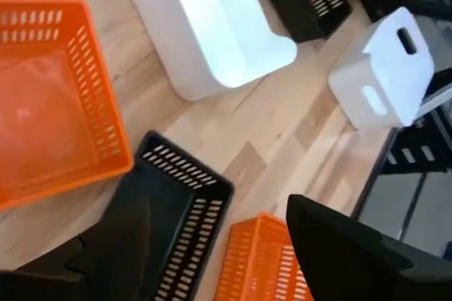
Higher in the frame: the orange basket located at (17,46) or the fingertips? The orange basket located at (17,46) is higher in the frame.
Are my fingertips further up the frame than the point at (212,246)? Yes.
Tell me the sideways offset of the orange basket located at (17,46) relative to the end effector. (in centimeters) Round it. Looks like 17 centimeters left.
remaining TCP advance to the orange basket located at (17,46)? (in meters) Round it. Roughly 0.20 meters ahead of the tips.
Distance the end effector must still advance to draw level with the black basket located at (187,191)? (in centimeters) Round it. The black basket located at (187,191): 23 centimeters.
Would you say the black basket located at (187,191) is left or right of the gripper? It's left for the black basket located at (187,191).
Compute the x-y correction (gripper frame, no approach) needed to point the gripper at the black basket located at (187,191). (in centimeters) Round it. The gripper should go 1 centimeter left and 11 centimeters down.
